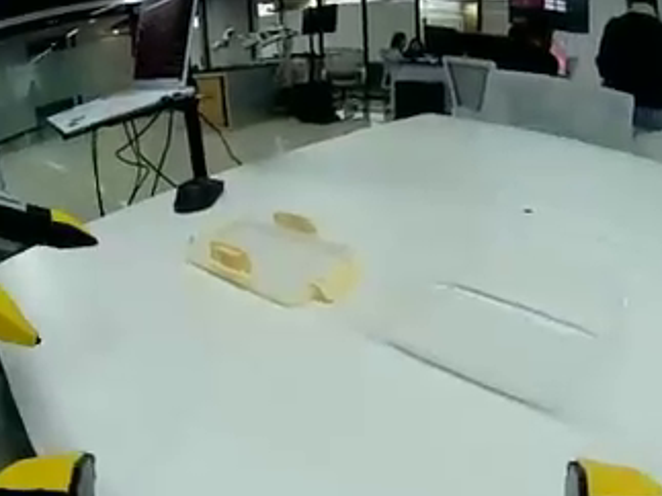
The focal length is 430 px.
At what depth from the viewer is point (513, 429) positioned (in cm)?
24.0

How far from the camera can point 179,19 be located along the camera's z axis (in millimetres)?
735

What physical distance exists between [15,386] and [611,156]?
1124 millimetres

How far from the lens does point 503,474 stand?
0.211 meters

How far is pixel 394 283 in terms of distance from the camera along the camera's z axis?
0.403m

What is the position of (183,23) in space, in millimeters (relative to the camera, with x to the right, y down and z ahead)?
(-282, -434, 718)

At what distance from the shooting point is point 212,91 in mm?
4616

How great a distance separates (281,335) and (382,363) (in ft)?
0.282

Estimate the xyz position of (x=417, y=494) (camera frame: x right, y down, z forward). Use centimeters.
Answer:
(4.8, 13.5, 20.6)

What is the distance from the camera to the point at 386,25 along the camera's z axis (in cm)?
520.8

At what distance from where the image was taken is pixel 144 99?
2.475 ft

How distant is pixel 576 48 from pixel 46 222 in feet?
15.636

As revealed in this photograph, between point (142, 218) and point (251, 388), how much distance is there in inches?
15.40

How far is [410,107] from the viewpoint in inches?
165.36

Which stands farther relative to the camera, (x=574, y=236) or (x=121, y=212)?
(x=121, y=212)

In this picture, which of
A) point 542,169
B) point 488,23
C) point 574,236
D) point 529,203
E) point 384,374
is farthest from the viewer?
point 488,23

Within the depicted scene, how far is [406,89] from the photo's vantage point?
13.874ft

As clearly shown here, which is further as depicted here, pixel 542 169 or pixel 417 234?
pixel 542 169

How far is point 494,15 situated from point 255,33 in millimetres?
3105

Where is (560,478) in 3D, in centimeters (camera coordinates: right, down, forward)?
(13.5, 13.4, 20.1)

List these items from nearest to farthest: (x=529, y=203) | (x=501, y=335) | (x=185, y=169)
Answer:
1. (x=501, y=335)
2. (x=529, y=203)
3. (x=185, y=169)

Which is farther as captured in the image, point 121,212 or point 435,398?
point 121,212

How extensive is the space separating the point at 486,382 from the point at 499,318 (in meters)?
0.081
